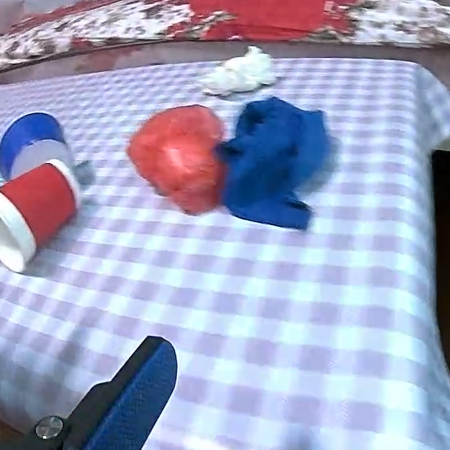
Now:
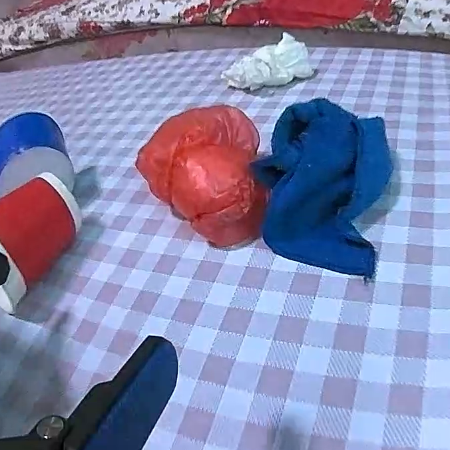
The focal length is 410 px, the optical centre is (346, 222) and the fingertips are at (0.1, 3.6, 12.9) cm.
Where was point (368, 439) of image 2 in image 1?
[297, 341]
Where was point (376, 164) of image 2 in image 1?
[314, 146]
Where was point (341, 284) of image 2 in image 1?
[283, 235]
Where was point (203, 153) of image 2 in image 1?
[180, 141]
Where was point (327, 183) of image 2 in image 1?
[274, 160]
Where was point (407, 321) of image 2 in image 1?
[332, 259]
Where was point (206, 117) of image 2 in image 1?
[183, 115]
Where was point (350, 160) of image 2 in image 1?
[293, 143]
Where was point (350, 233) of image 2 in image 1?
[291, 198]
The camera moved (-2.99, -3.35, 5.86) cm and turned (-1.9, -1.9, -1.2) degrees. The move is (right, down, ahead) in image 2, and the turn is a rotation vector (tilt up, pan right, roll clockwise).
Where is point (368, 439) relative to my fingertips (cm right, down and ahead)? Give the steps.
Match in image 1: (297, 341)
Lens distortion: too large to triangulate
Estimated depth ≈ 15.0 cm
Right of the camera ≈ 0.9 cm
Down from the camera ≈ 8.9 cm
From the fingertips = (right, down, depth) - fingertips = (0.9, 8.9, 15.0) - (0.1, 3.6, 12.9) = (0.8, 5.3, 2.1) cm
Is that point where the fingertips would close? no
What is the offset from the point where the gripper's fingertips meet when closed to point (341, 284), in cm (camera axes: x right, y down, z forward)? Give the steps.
Match in image 1: (283, 235)
Lens distortion: small
Without the rotation = (283, 235) rotated by (1.9, 1.9, 1.2) degrees = (297, 220)
Shift in y = 220 - 284 = -64 px
Pixels from centre = 220 - 222 = -2 px
Depth = (focal length · move down - pixels from centre · move ahead) / shift = (410 · (-3.35) - (-2) · 5.86) / (-64) = (-1373.5 - (-11.72)) / (-64) = -1361.78 / (-64) = 21.3 cm
Right of the camera = (x - centre x) · depth / focal length = (341 - 346) · 21.3 / 410 = -0.3 cm
Down from the camera = (y - centre y) · depth / focal length = (284 - 222) · 21.3 / 410 = 3.2 cm
From the fingertips = (right, down, depth) - fingertips = (-0.3, 3.2, 21.3) - (0.1, 3.6, 12.9) = (-0.4, -0.4, 8.4) cm
Is that point where the fingertips would close? no
